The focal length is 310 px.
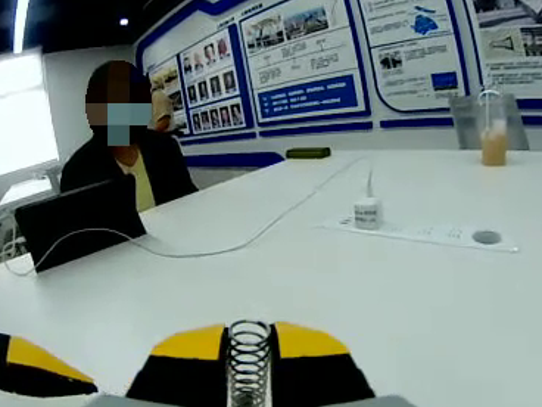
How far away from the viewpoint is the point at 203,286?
34.5cm

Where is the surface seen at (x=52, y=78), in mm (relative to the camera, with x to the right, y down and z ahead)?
(-3165, -1758, 3400)

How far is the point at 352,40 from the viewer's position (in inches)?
79.14

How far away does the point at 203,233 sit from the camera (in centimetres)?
51.4

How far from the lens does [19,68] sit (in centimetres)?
298.9

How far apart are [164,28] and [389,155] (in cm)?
383.2

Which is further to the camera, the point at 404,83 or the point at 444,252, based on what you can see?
the point at 404,83

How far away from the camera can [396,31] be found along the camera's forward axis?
175.7 cm

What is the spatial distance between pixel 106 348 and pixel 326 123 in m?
2.437

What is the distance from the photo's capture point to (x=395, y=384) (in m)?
0.173

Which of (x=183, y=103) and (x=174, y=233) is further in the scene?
(x=183, y=103)

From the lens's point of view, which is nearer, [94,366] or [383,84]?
[94,366]

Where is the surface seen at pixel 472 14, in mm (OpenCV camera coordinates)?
(1283, -1130, 1352)

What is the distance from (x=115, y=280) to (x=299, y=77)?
2425 mm

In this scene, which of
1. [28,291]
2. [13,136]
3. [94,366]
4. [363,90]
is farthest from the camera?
[13,136]

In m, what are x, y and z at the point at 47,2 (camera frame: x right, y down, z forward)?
(-2.715, -2.419, 2.437)

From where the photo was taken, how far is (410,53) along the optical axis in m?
1.768

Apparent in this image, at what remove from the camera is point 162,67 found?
3784 millimetres

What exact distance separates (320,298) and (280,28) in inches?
103.27

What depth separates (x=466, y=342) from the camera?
0.611 feet

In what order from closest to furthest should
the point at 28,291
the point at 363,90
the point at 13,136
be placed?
the point at 28,291 → the point at 363,90 → the point at 13,136

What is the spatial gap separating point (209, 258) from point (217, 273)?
4.8 centimetres

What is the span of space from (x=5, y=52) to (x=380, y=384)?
5077 mm
